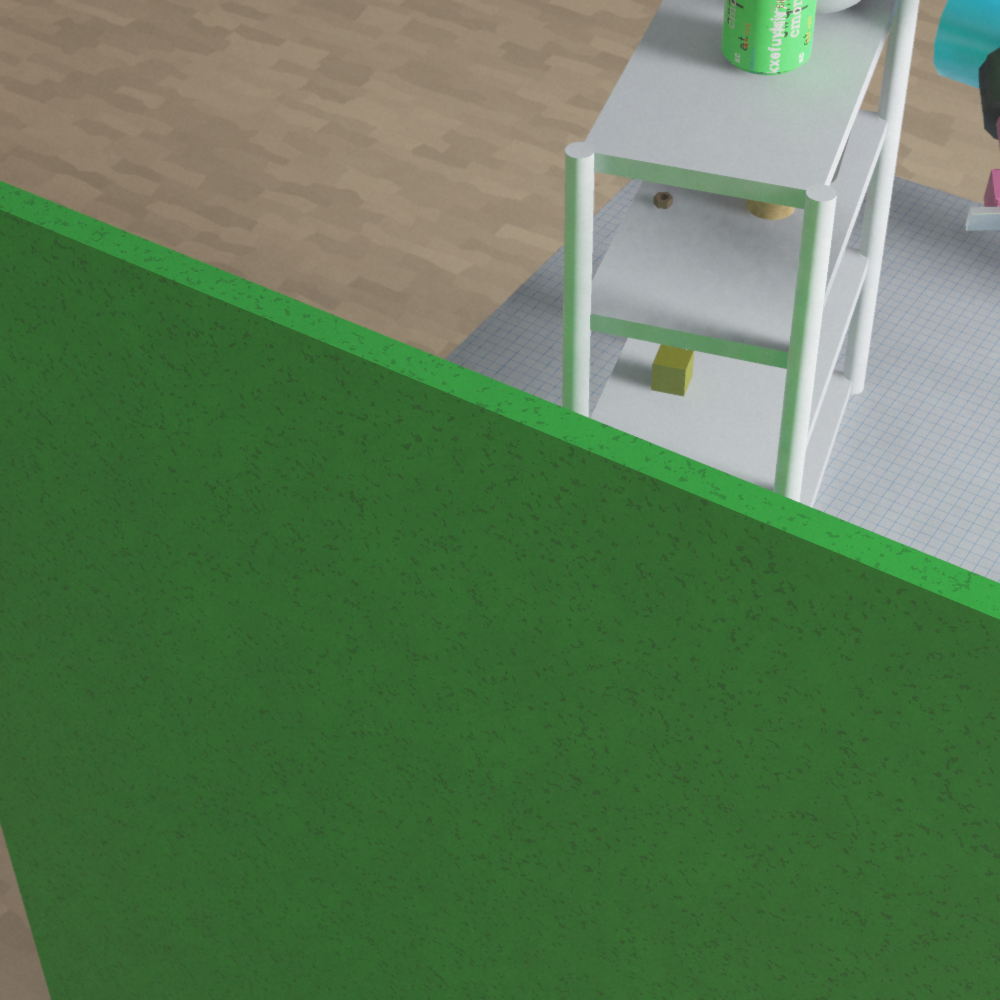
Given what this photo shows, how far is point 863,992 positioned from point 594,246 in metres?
1.083

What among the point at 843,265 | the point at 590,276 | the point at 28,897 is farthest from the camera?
the point at 843,265

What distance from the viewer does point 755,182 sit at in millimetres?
1342

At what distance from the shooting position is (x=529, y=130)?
3.539 meters

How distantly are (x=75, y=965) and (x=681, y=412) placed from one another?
26.08 inches

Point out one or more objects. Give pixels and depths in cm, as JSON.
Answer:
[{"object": "nut", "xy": [663, 200], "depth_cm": 155.2}]

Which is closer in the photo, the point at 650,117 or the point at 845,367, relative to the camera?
the point at 650,117

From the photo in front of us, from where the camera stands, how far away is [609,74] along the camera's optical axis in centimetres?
367.1

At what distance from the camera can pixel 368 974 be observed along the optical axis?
1362mm

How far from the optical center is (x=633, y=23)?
149.70 inches

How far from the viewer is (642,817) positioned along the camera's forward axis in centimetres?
107.5

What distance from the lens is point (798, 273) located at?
1372mm

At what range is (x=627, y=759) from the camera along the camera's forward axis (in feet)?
3.448

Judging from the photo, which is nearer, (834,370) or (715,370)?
(715,370)

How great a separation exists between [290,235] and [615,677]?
2395mm

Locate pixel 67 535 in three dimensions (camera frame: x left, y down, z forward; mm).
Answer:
(264, 22, 1236)

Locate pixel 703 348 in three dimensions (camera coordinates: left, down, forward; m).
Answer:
(-0.145, -0.108, 1.448)

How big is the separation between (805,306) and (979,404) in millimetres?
499
